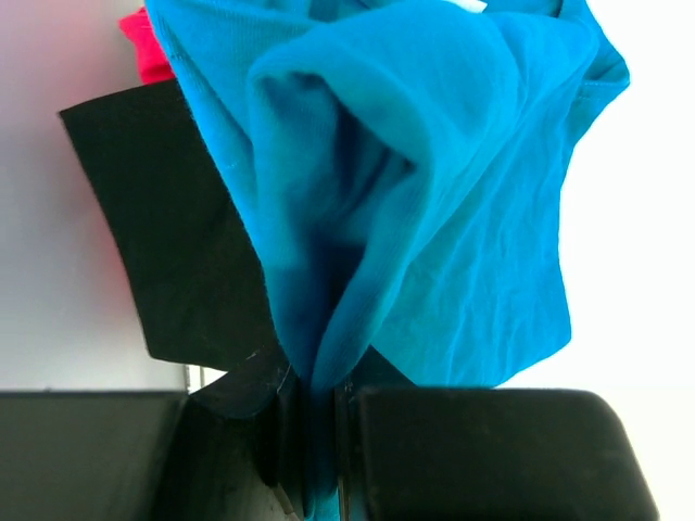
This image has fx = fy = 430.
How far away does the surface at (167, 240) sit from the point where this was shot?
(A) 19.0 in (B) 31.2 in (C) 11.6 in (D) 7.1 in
C
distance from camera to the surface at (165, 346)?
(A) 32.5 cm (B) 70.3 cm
A
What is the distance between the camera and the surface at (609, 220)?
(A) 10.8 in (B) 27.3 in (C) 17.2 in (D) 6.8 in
A
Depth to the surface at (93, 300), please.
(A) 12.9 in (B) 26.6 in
A
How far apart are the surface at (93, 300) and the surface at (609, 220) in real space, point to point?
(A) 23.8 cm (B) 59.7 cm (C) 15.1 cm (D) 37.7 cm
D
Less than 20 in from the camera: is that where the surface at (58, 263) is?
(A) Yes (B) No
A
